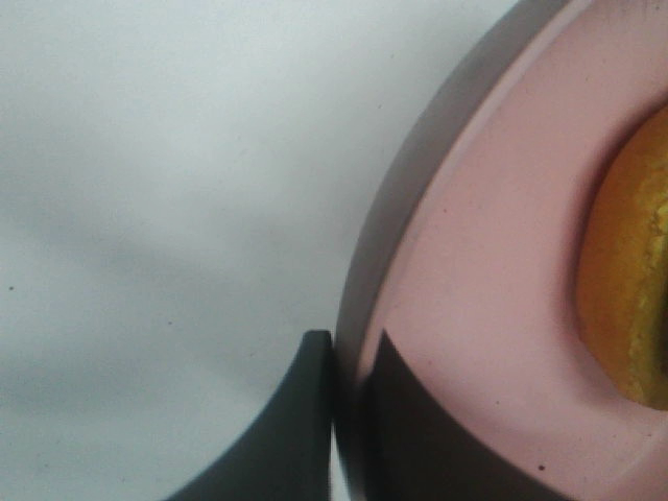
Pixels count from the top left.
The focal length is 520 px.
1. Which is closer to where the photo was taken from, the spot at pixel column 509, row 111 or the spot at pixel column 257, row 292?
spot at pixel column 509, row 111
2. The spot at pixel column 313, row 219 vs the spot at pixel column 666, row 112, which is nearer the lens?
spot at pixel column 666, row 112
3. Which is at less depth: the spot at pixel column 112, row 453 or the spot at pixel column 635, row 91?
spot at pixel column 635, row 91
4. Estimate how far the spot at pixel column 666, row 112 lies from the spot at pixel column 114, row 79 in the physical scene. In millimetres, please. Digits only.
164
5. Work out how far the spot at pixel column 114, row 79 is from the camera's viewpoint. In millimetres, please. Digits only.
177
